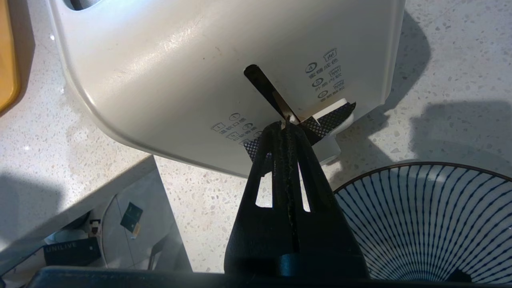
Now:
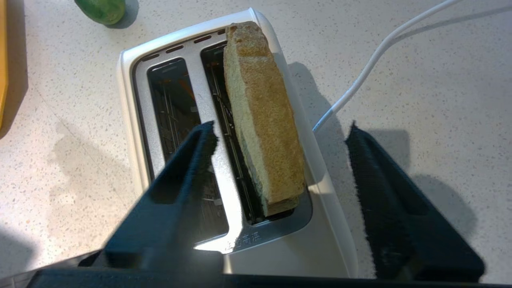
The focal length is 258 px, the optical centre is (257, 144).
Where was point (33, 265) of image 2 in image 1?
[62, 206]
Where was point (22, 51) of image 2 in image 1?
[26, 14]
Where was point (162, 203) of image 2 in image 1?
on the gripper
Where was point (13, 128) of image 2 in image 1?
[30, 85]
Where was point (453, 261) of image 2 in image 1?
on the gripper
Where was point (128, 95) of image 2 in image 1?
out of view
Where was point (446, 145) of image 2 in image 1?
out of view
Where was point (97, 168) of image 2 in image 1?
hidden
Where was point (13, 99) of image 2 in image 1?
[25, 60]
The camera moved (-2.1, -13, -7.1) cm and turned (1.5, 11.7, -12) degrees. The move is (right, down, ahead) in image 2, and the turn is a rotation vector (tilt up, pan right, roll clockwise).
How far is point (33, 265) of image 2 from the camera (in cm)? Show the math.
Same point in image 1: (62, 206)
Lens distortion: small
Without the rotation = (62, 206) rotated by (-1.5, -11.7, 12) degrees = (-51, 170)
Disparity in y = 170 - 265 = -95 px
Pixels from centre = 170 - 144 = 26 px
Depth = (focal length × move down - pixels from centre × move ahead) / disparity = (258 × (-13) - 26 × (-7.1)) / (-95) = (-3354 - (-184.6)) / (-95) = -3169.4 / (-95) = 33.4 cm
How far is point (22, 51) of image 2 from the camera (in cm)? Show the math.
Same point in image 1: (26, 14)
Lens distortion: small
Without the rotation = (26, 14) rotated by (-1.5, -11.7, 12) degrees = (-43, -67)
Disparity in y = -67 - 51 = -118 px
Pixels from centre = -67 - 144 = -211 px
Depth = (focal length × move down - pixels from centre × move ahead) / disparity = (258 × (-13) - (-211) × (-7.1)) / (-118) = (-3354 - 1498.1) / (-118) = -4852.1 / (-118) = 41.1 cm
